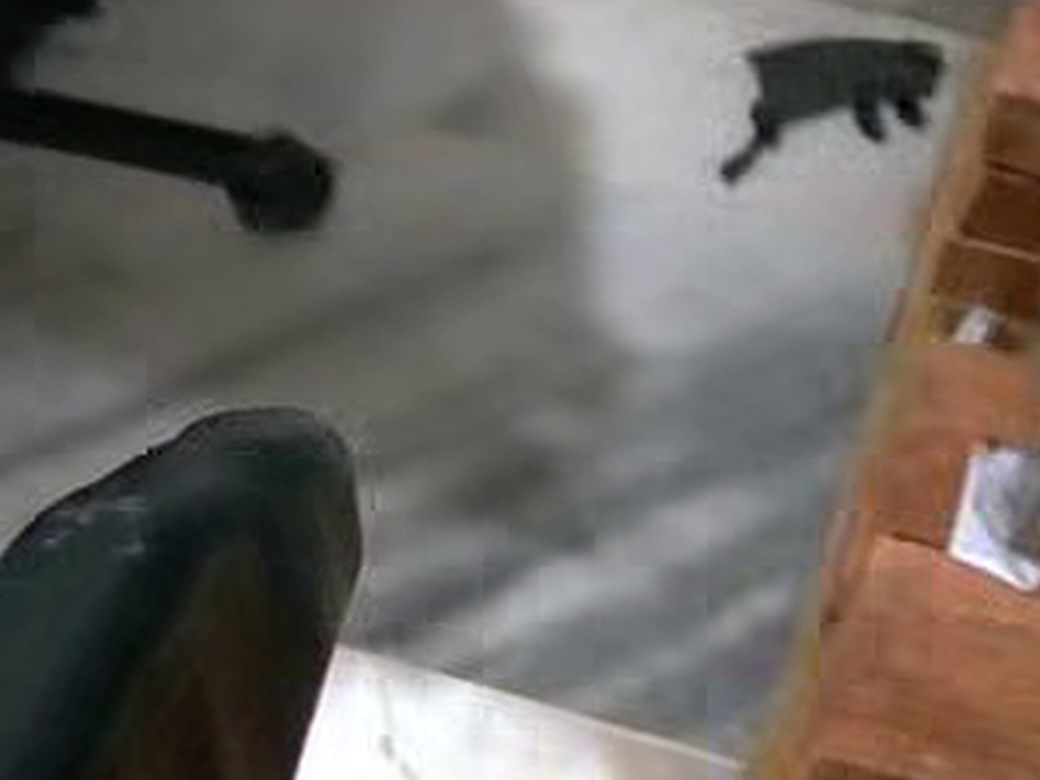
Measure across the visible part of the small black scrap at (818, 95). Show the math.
Real span ≈ 12.5 cm
Opposite edges: (750, 115), (942, 60)
Span in pixels = √((942 - 750)² + (115 - 60)²) = 200 px
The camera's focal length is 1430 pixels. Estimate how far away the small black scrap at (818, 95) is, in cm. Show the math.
Depth = focal length × real span / span in pixels = 1430 × 12.5 / 200 = 89.4 cm
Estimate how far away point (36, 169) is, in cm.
85.6
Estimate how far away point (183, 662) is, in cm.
7.0
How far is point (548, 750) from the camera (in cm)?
71.7
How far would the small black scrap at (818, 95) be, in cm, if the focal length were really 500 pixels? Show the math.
Depth = focal length × real span / span in pixels = 500 × 12.5 / 200 = 31.2 cm
